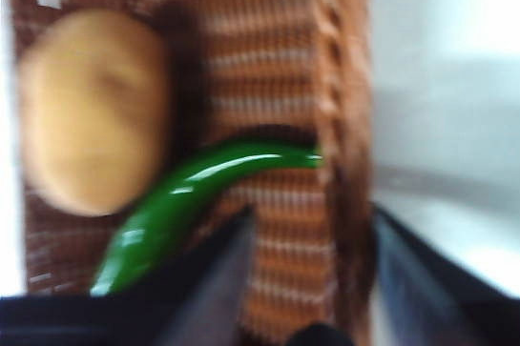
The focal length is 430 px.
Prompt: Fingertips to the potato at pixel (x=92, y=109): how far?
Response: 10.1 cm

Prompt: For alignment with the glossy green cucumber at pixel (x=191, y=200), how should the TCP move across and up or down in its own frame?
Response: left by 5.4 cm, down by 2.6 cm

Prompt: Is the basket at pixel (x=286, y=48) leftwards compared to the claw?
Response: yes

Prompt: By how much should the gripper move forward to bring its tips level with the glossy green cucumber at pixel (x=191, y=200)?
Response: 5.2 cm

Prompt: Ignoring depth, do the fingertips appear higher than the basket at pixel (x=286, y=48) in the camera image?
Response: no

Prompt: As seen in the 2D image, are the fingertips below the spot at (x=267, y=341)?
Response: no

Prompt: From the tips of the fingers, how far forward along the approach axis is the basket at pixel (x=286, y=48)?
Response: 7.7 cm

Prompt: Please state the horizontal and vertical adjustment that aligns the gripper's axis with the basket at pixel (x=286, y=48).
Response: left by 1.1 cm, up by 3.8 cm

